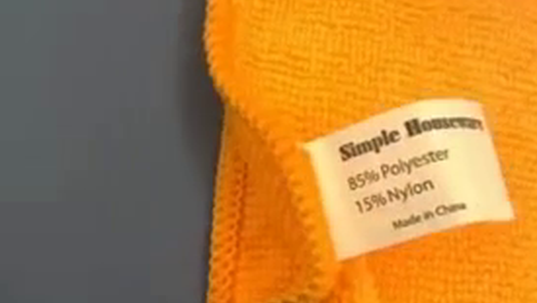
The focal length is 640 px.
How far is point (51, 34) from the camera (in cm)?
11.8
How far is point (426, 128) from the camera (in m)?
0.113
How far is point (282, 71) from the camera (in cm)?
12.7
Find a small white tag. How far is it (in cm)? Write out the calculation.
Pixel: (413, 178)
Edges: (320, 198), (494, 152)
Span in pixels = √((494 − 320)² + (198 − 152)²) = 180 px
Physical span ≈ 3.2 cm
Distance = focal length × physical span ÷ span in pixels = 640 × 3.2 ÷ 180 = 11.4 cm
